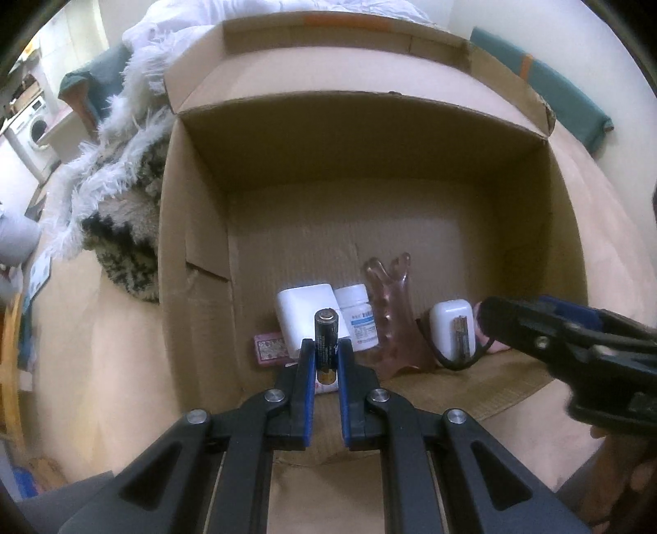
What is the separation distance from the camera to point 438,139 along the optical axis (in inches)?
5.99

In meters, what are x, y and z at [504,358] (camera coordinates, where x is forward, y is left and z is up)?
(0.169, -0.152, -0.067)

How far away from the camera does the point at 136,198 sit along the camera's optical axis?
6.18 inches

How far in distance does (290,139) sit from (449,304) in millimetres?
172

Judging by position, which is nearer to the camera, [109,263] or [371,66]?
[371,66]

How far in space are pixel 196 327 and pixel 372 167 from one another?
6.90 inches

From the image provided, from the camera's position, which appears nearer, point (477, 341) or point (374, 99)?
point (374, 99)

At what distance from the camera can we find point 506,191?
0.198 metres

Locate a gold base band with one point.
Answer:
[327, 376]

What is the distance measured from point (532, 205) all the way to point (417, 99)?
5.96 inches

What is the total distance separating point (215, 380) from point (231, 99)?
0.518 feet

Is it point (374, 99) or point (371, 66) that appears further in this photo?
point (371, 66)

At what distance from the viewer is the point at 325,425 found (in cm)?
12.3

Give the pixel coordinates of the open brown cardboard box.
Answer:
(197,247)

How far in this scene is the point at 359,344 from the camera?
0.172 m

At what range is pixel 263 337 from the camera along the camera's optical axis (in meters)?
0.179

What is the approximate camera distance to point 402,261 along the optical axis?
0.204 m

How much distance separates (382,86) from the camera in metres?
0.115

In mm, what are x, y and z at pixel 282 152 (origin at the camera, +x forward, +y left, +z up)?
(157, 30, 88)
